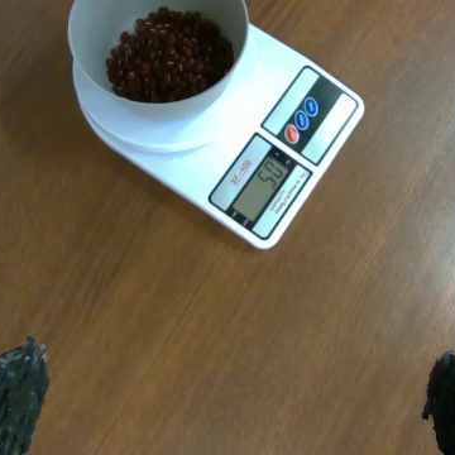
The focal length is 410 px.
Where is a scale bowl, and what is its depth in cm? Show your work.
Pixel: (101, 18)
Endpoints: (73, 60), (239, 60)
Apparent span = 239 − 73 = 166 px
Physical span ≈ 11.6 cm
Depth = focal length × physical span / apparent span = 410 × 11.6 / 166 = 28.7 cm
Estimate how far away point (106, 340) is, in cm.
31.0
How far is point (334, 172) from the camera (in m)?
0.342
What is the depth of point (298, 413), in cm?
30.1
